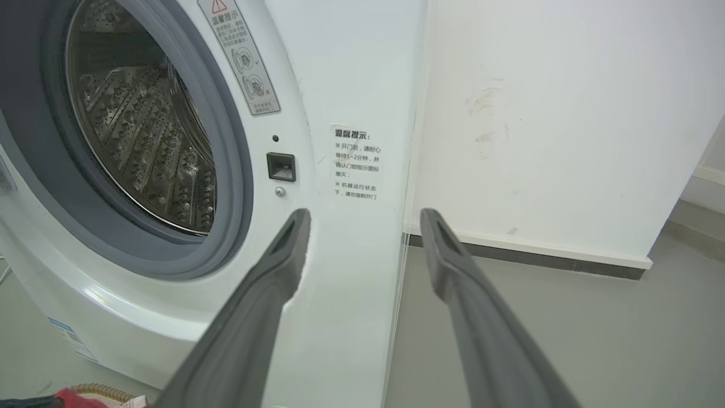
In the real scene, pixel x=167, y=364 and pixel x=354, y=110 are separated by 48.8 centimeters, point to point.
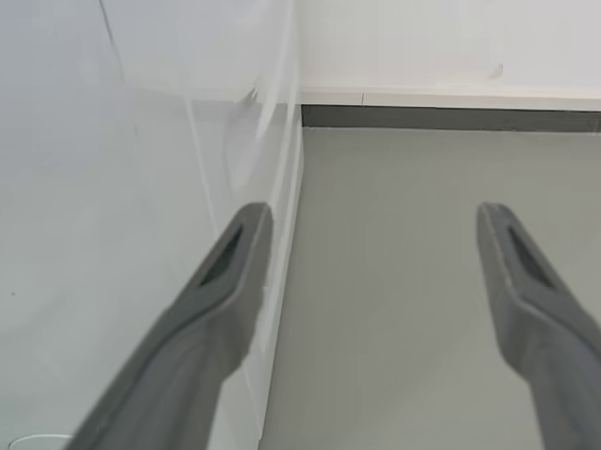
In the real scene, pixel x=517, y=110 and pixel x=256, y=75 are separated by 56.2 centimeters, point to point.
